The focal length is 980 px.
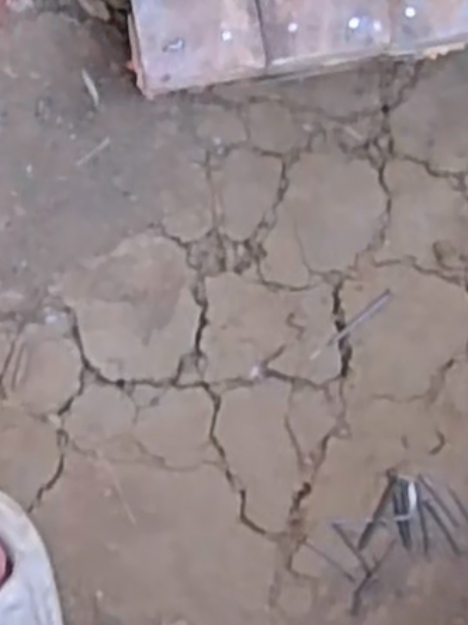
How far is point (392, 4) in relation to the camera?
18.54 inches

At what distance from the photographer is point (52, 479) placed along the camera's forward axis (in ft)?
1.938

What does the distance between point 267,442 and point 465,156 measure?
20.5 centimetres

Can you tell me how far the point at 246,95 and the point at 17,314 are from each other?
184mm

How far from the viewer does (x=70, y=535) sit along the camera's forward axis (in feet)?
1.961

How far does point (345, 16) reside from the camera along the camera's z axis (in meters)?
0.464

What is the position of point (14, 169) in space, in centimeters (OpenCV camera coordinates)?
(-12.6, -8.2, 56.1)

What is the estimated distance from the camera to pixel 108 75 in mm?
549

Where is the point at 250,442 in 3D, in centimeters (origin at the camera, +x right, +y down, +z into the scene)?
(1.0, 7.6, 59.2)

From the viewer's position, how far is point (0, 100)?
0.553 m

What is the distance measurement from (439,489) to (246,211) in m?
0.202

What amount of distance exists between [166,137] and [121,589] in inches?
10.50

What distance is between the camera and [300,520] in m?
0.603

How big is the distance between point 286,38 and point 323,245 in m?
0.148

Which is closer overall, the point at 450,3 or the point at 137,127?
the point at 450,3

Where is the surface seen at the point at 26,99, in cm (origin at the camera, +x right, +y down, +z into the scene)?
(-11.9, -12.2, 55.3)

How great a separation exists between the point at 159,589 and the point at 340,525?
0.372 ft

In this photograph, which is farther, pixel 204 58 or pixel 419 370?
pixel 419 370

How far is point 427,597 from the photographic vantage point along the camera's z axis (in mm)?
610

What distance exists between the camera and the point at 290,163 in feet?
1.851

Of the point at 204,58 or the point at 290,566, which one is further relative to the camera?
the point at 290,566
